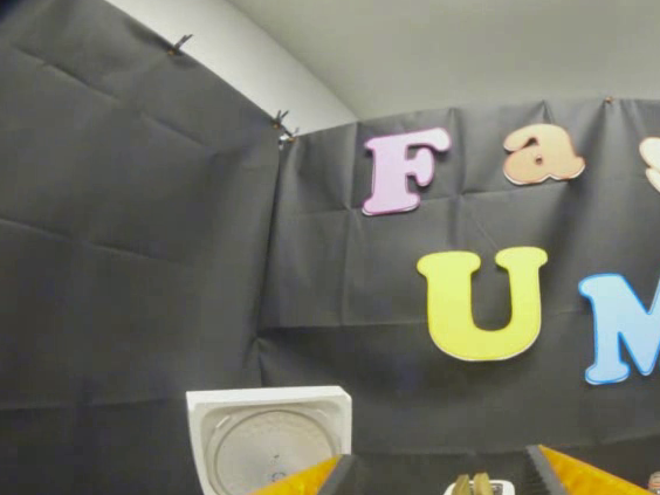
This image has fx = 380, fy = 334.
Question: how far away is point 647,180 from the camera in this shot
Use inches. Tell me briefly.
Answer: The camera is separated from point 647,180 by 30.0 in.

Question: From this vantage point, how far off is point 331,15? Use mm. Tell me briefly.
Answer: From the lens, point 331,15 is about 2426 mm away.

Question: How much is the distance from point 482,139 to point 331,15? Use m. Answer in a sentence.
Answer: Measured point to point, point 482,139 and point 331,15 are 2.224 m apart.

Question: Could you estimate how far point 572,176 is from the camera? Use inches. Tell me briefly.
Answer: Point 572,176 sits 34.8 in from the camera.

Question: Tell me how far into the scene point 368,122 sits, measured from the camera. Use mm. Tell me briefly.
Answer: The camera sees point 368,122 at a depth of 1380 mm.

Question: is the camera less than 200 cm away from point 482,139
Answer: Yep

